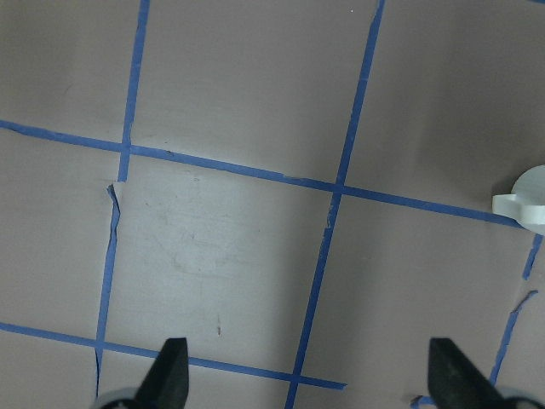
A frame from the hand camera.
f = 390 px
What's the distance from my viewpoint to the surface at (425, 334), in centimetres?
~47.3 centimetres.

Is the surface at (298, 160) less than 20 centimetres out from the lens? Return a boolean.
False

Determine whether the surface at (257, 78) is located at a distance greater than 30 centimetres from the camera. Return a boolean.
True

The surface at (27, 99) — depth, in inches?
~16.7 inches.

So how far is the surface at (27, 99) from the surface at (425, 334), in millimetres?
~526 millimetres.

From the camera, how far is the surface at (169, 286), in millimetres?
~462 millimetres.

